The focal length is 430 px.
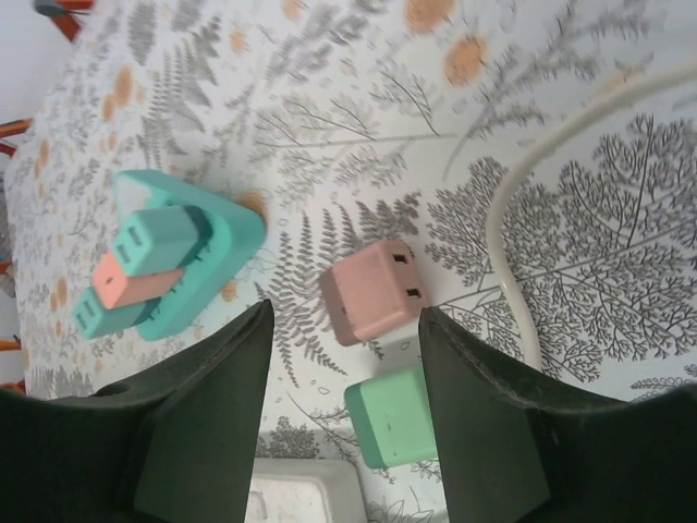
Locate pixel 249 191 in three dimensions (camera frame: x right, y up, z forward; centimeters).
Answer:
(-7.1, 4.8, 30.3)

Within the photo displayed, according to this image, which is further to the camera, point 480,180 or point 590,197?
point 480,180

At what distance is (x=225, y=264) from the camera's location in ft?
0.937

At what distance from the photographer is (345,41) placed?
244 millimetres

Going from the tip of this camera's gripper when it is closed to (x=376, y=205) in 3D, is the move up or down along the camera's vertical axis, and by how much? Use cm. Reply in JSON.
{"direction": "up", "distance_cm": 4.9}

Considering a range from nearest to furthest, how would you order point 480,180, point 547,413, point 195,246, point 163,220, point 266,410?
point 547,413 < point 480,180 < point 163,220 < point 195,246 < point 266,410

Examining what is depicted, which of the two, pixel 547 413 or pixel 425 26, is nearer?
pixel 547 413

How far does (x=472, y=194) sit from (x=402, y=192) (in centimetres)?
3.8

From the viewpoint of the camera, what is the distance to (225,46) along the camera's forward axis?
31.9cm

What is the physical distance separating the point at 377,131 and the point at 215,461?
0.609 ft

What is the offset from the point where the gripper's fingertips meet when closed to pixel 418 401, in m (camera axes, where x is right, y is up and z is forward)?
(0.032, -0.043, 0.038)

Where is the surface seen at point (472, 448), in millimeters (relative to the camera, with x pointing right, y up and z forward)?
(24, -38, 85)

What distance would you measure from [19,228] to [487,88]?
78.9 cm

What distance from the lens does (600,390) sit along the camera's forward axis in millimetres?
165

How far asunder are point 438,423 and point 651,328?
3.72 inches

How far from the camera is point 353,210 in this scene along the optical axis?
0.796 ft

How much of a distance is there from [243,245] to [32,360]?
1.949ft

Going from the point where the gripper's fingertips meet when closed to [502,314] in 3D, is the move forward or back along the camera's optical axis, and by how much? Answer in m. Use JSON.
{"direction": "forward", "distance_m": 0.040}

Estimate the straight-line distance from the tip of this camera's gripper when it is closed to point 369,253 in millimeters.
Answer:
61

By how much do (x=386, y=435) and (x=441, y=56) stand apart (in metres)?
0.182

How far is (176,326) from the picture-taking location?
0.340m

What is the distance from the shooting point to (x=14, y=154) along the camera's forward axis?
703 millimetres

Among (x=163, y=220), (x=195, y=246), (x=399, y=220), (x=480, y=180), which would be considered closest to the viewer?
(x=480, y=180)

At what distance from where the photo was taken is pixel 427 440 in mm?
185

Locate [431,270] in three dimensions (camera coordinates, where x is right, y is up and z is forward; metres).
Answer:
(0.040, -0.005, 0.211)

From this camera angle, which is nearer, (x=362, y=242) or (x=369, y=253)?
(x=369, y=253)

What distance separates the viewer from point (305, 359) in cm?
26.9
